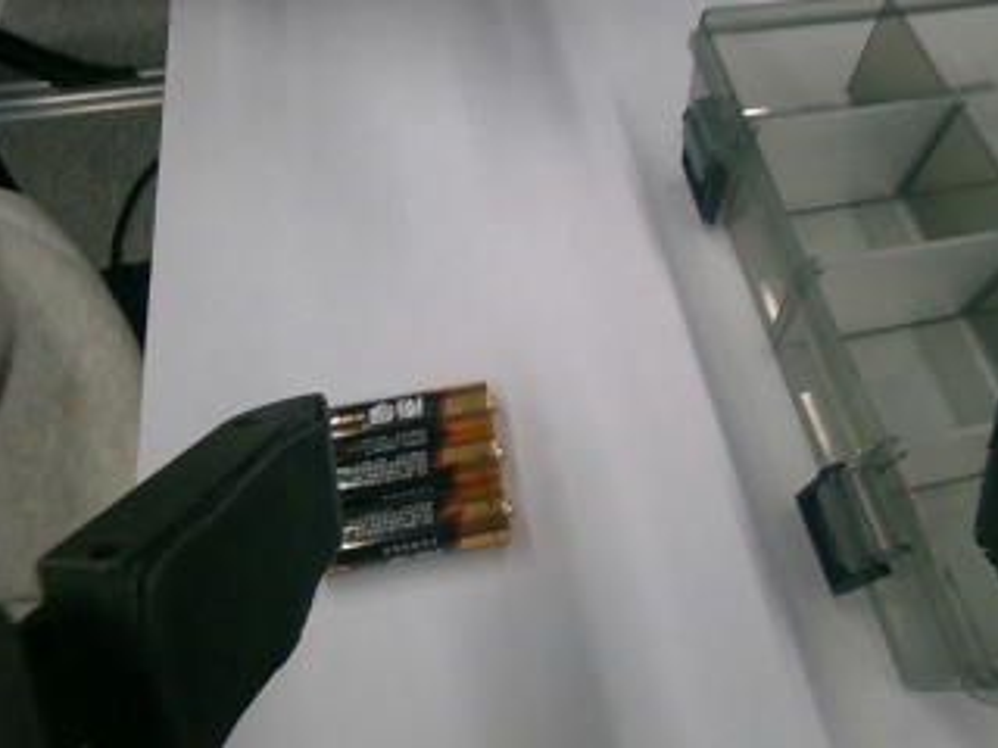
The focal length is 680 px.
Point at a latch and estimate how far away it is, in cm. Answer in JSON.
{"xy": [859, 537], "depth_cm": 14.8}
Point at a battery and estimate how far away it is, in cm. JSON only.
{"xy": [435, 406], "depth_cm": 17.5}
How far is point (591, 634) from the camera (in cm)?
16.5
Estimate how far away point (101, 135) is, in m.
1.09
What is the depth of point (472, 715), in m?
0.16
